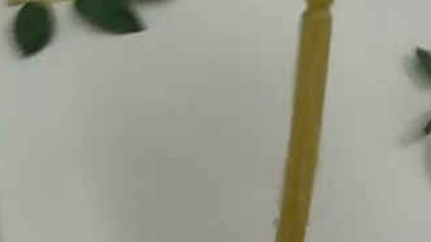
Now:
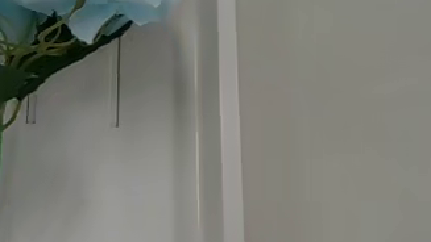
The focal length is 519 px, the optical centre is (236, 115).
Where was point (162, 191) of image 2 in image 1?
out of view
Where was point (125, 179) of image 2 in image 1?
out of view
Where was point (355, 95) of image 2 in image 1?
out of view
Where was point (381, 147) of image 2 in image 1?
out of view
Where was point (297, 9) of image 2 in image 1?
[69, 182]
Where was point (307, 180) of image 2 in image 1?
out of view
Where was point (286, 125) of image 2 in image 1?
out of view
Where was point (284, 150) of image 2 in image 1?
out of view
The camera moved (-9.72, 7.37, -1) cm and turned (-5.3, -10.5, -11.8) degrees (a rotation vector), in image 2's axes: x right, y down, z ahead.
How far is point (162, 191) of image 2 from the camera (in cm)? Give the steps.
In image 1: out of view, so can't triangulate
Estimated depth ≈ 31.0 cm
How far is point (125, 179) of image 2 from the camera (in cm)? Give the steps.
In image 1: out of view, so can't triangulate
Estimated depth ≈ 30.6 cm
